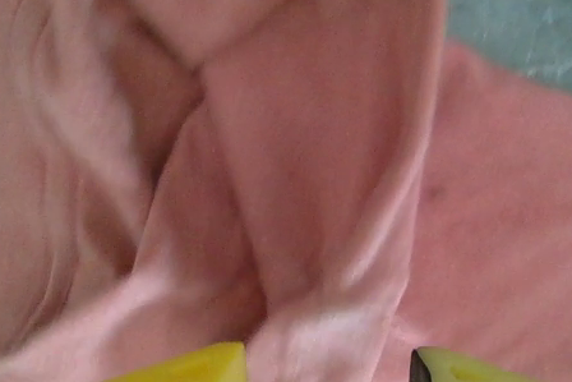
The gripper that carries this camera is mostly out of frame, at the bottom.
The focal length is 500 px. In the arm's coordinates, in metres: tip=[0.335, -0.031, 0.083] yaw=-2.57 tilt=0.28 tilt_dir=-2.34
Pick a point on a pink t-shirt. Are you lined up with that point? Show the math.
Pink t-shirt: at (301, 175)
Where the gripper would land: (299, 300)
Error right in the image ≈ 0.007 m
Error up in the image ≈ 0.020 m
Image right, in the arm's axes = (cos(yaw), sin(yaw)) = (cos(-2.57), sin(-2.57)) = (-0.841, -0.541)
Image up, in the arm's axes = (-sin(yaw), cos(yaw)) = (0.541, -0.841)
Move = error right × image right + error up × image up = 0.007 × (-0.841, -0.541) + 0.020 × (0.541, -0.841) = (0.005, -0.021) m
New position = tip + move = (0.335, -0.031) + (0.005, -0.021) = (0.340, -0.052) m
Distance to move = √(0.005² + (-0.021)²) = 0.022 m
Lined up (within 0.02 m)? 0.022 ≥ 0.02, so no
